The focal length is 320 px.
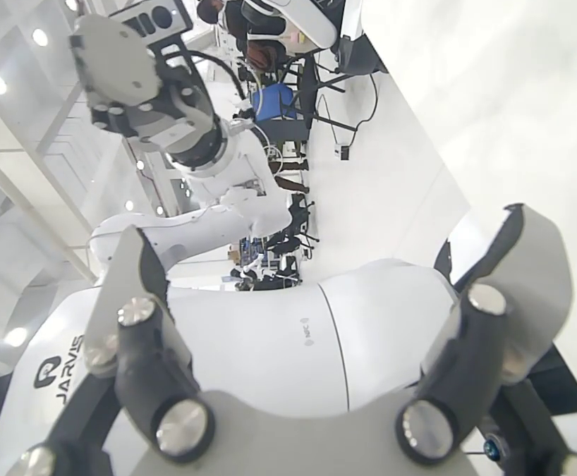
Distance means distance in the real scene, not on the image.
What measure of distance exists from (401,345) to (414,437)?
38.0 centimetres

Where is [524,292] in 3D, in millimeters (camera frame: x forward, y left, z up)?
(74, -61, -14)

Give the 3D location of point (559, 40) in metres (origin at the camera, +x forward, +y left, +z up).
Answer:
(0.169, -0.178, 0.130)

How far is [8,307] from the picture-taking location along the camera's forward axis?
4.009 m

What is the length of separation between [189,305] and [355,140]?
1969 mm

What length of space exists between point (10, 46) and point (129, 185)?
1914mm

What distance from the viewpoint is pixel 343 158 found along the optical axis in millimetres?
2416

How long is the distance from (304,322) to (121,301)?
1.212ft

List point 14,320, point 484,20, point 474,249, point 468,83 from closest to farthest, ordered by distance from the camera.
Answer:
1. point 484,20
2. point 468,83
3. point 474,249
4. point 14,320

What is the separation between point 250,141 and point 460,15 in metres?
0.267

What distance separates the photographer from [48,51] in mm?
3769

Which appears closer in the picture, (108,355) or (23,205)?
(108,355)

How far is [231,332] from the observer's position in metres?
0.446

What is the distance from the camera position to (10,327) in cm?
409.3

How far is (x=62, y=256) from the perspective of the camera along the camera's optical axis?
4275 millimetres

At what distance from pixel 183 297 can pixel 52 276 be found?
4.833 metres

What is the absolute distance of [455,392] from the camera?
0.064 metres

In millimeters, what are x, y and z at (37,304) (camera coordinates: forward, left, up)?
(4249, 2833, -713)

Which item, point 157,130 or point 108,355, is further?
point 157,130

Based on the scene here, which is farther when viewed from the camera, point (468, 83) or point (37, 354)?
point (37, 354)

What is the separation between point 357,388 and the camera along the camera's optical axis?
393 millimetres

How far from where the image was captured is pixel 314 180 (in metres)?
3.395

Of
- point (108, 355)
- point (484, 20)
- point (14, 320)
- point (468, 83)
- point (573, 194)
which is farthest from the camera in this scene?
point (14, 320)
